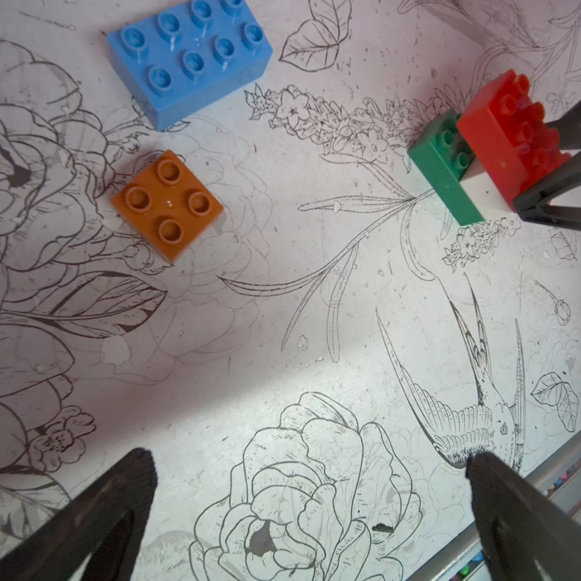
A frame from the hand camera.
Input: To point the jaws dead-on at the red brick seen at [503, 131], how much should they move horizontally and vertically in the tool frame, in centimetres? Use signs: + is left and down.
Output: (-9.7, -7.9)
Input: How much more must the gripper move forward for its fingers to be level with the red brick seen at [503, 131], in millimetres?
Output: 120
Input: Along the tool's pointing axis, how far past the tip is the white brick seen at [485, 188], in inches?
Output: 5.3
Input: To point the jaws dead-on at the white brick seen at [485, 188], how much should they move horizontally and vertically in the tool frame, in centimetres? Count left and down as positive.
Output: (-10.2, -4.9)
